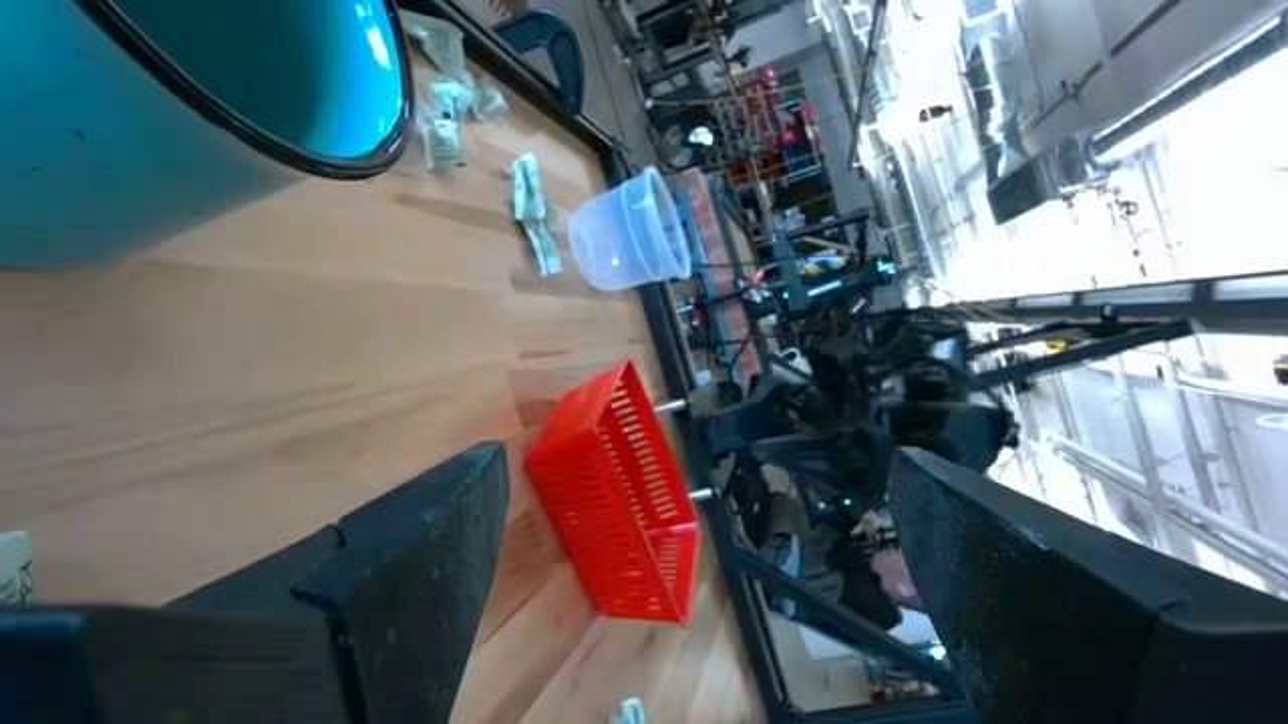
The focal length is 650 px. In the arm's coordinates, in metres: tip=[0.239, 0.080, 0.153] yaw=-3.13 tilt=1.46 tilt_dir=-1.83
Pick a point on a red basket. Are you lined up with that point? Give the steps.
Red basket: at (600, 463)
Going straight down, the gripper lands at: (5, 678)
Error right in the image ≈ 0.157 m
Error up in the image ≈ 0.189 m
Image right, in the arm's axes = (cos(yaw), sin(yaw)) = (cos(-3.13), sin(-3.13)) = (-1.000, -0.012)
Image up, in the arm's axes = (-sin(yaw), cos(yaw)) = (0.012, -1.000)
Move = error right · image right + error up · image up = 0.157 · (-1.000, -0.012) + 0.189 · (0.012, -1.000) = (-0.155, -0.191) m
New position = tip + move = (0.239, 0.080) + (-0.155, -0.191) = (0.084, -0.111) m
Length of the move = √((-0.155)² + (-0.191)²) = 0.246 m
Lined up (within 0.02 m)? 0.246 ≥ 0.02, so no
